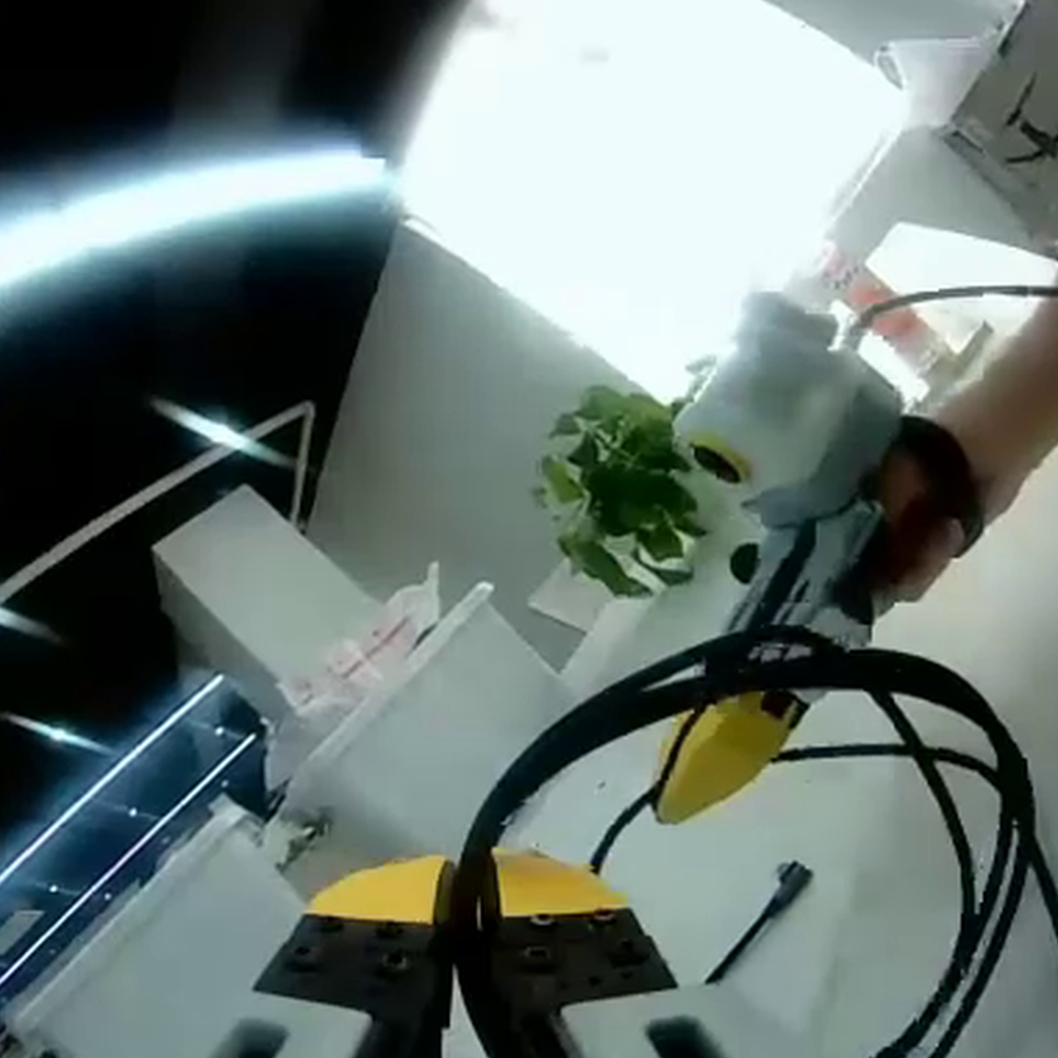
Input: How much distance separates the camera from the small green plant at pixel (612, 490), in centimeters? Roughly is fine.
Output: 89 cm
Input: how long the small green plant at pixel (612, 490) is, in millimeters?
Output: 344 mm
